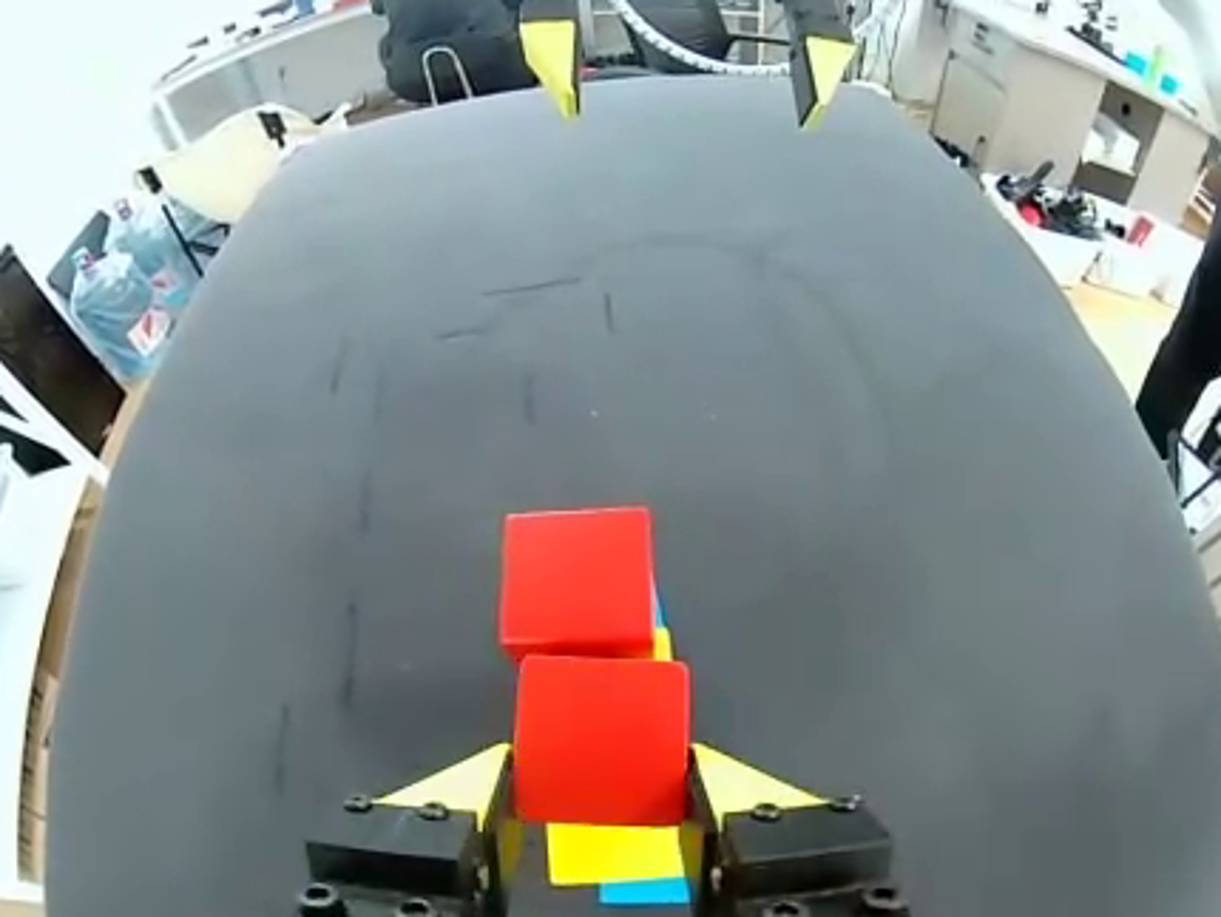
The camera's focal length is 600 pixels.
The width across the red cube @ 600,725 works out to 3 centimetres.
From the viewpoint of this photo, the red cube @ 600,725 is 10 centimetres away.
